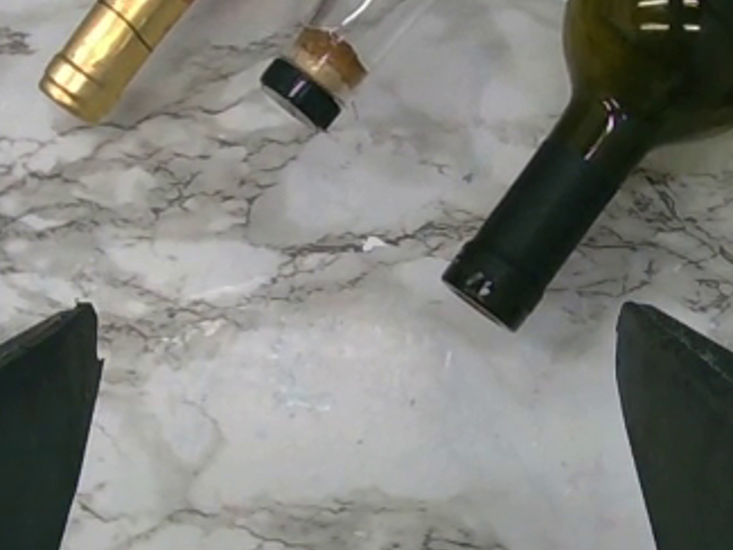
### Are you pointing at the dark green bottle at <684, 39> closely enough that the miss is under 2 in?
No.

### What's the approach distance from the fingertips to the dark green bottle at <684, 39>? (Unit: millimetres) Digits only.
127

